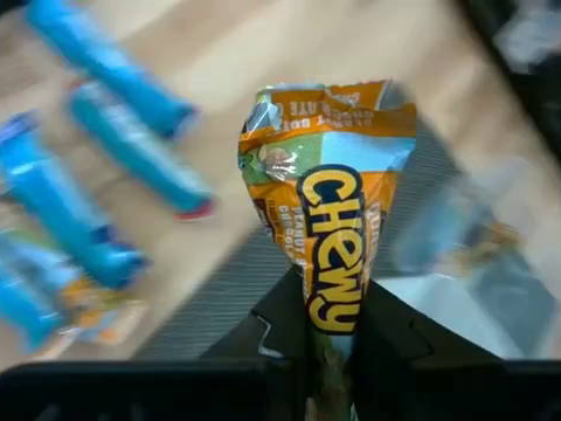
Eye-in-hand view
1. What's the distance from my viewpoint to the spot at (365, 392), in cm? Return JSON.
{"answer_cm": 7.4}
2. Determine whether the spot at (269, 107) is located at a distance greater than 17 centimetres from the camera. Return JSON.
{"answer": false}
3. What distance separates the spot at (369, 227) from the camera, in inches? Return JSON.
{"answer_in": 3.0}
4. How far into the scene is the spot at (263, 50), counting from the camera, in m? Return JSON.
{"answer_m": 0.334}
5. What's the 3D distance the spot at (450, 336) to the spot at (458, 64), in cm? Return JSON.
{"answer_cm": 44.8}
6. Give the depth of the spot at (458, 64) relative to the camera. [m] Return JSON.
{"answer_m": 0.430}
